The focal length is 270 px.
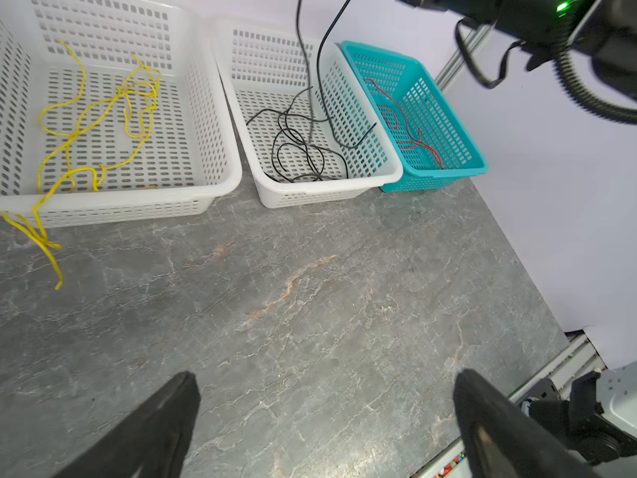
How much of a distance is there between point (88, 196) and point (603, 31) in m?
0.429

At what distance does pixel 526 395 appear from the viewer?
0.482 m

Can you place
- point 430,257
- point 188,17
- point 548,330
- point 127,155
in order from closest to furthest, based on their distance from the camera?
point 127,155 < point 188,17 < point 430,257 < point 548,330

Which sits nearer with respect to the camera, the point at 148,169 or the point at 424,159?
the point at 148,169

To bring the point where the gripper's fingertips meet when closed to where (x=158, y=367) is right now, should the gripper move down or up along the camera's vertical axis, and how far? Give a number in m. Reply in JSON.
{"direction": "down", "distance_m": 0.085}

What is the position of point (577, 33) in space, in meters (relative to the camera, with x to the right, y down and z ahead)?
(0.187, -0.139, 0.190)

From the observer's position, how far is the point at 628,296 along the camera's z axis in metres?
0.562

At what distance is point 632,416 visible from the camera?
12.51 inches

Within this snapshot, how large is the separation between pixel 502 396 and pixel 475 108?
0.873 m

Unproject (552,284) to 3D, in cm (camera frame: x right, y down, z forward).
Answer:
(58.0, 10.5, 66.3)

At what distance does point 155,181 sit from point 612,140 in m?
0.866

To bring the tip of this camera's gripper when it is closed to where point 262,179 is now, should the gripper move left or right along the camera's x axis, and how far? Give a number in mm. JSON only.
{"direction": "left", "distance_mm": 70}

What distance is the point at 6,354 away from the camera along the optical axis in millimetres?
267

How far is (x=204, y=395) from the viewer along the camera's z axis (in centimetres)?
31.0

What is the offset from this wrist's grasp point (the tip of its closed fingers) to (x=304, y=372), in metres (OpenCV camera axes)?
(-0.019, 0.116, 0.266)

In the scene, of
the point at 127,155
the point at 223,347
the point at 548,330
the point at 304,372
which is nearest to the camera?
the point at 223,347

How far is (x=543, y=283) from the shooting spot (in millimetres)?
678

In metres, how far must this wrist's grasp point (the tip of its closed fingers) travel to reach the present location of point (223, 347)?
0.282

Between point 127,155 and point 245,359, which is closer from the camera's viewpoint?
point 245,359

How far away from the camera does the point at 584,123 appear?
57.6 centimetres

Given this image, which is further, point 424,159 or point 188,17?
point 424,159

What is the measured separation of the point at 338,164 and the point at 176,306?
37.7cm

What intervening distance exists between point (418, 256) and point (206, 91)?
0.456 meters

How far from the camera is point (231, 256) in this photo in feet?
1.284

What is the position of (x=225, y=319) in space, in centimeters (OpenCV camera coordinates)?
(-12.1, 9.8, 35.3)

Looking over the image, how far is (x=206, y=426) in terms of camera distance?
11.78 inches
